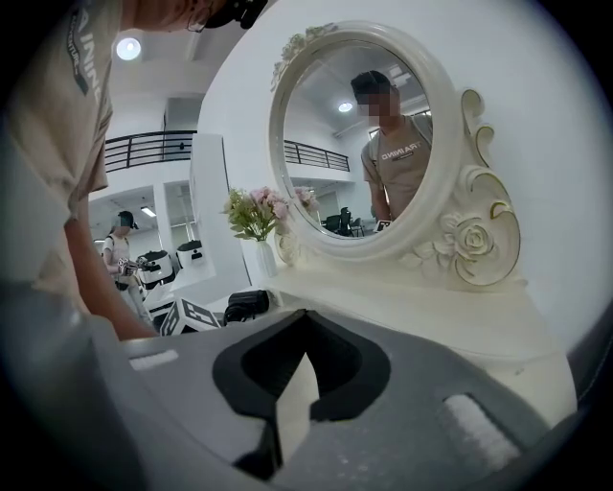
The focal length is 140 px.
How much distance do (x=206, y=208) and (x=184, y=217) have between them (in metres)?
2.96

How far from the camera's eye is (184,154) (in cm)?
212.6

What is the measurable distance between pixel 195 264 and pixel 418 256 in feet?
6.96

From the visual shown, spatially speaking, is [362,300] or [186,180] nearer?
[362,300]

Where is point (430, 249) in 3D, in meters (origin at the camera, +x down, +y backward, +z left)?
(0.013, -0.207, -0.213)

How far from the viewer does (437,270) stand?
203 millimetres

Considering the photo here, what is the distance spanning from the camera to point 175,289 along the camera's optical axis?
0.77 metres

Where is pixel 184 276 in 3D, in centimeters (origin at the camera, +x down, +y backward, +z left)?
(31.2, -106.8, 111.4)

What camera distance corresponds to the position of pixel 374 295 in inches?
10.27

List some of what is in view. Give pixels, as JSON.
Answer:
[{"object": "oval mirror", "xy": [369, 145]}]

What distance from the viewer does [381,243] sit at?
0.26 meters

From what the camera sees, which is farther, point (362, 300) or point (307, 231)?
point (307, 231)

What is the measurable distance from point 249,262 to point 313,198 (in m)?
0.79

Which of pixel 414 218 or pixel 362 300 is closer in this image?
pixel 414 218

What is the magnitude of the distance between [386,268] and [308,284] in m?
0.20

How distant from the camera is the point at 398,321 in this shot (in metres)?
0.18

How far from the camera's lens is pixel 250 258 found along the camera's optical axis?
1009 mm

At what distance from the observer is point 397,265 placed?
260 millimetres
